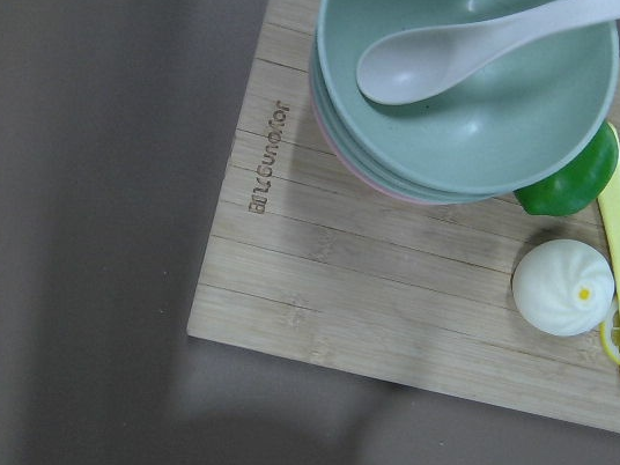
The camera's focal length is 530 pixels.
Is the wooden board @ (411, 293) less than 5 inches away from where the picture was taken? no
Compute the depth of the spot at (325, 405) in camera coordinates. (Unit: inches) 13.9 inches
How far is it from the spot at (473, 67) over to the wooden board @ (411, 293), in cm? 14.5 centimetres
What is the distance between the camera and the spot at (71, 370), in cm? 34.4 centimetres
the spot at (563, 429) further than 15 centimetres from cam yes
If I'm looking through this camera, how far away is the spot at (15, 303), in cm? 34.1 centimetres
